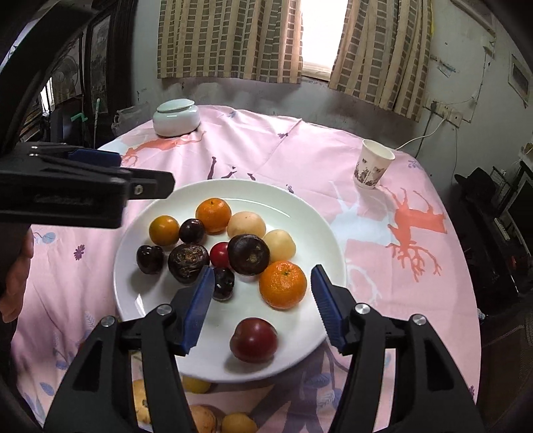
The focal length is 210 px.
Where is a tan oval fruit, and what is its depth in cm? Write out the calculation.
Position in the image: (243, 223)
Edge pixels: (228, 224), (265, 224)
Size in the image = 265 - 228 = 37 px
Actual size ≈ 4.4 cm
Depth = focal length * actual size / size in the image = 210 * 4.4 / 37 = 25.0 cm
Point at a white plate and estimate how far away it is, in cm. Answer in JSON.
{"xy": [210, 361], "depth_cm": 14.4}
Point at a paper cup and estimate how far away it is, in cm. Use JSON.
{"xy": [376, 157], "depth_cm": 32.0}
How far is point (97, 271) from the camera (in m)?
0.197
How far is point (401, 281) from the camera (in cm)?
21.8
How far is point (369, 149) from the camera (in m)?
0.323
